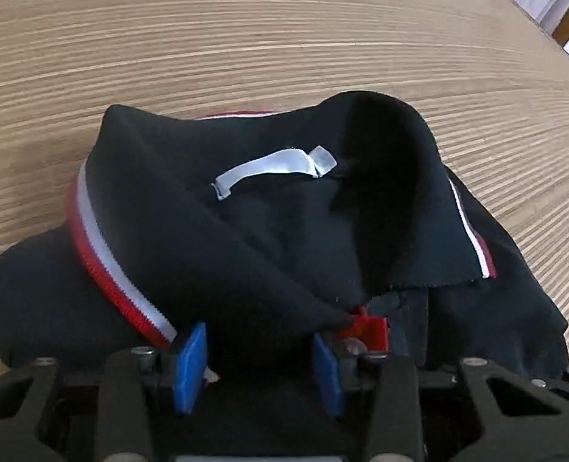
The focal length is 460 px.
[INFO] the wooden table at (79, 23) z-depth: 25.7 cm.
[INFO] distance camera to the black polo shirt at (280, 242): 17.7 cm.
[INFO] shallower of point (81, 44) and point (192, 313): Point (192, 313).
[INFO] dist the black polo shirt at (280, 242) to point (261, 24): 21.0 cm.
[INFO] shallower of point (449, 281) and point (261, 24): Point (449, 281).
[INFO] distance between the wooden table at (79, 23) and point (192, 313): 22.6 cm.
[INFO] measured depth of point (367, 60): 33.3 cm.
